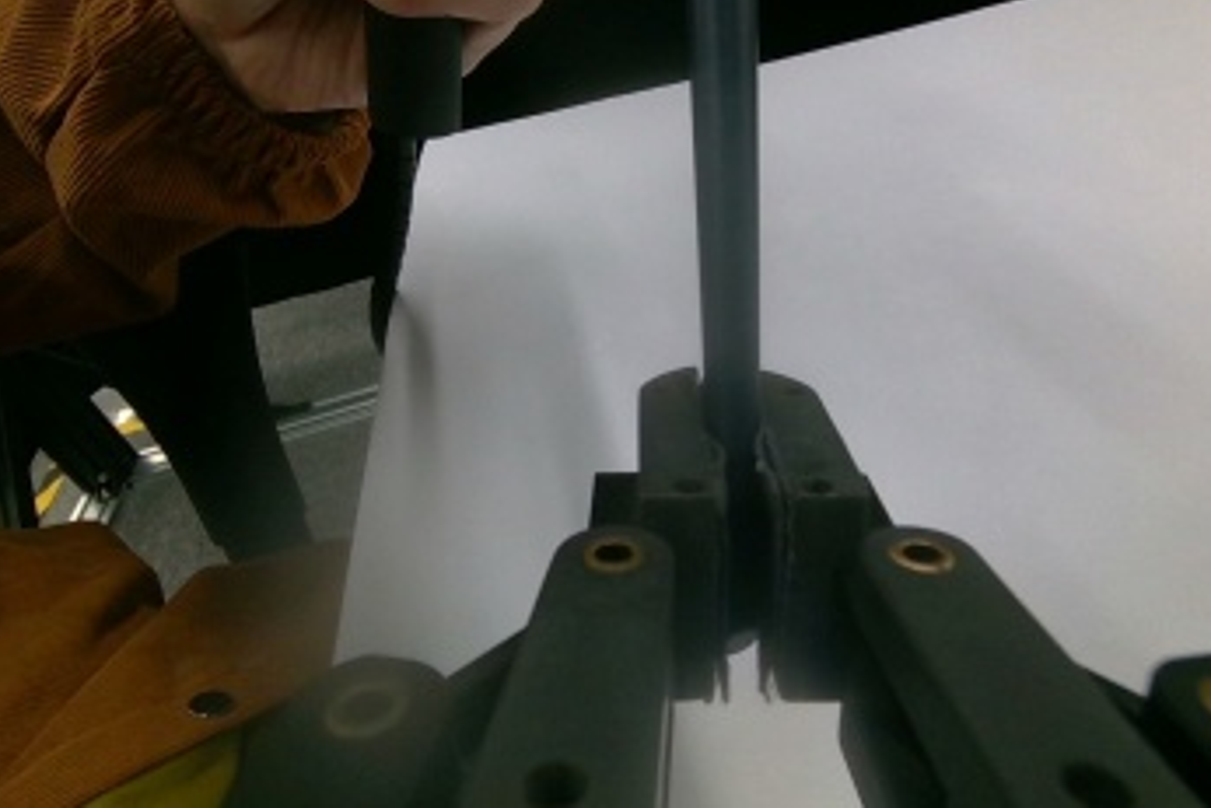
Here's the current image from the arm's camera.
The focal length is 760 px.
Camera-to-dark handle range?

That's 183mm.

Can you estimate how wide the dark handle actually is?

It measures about 22mm.

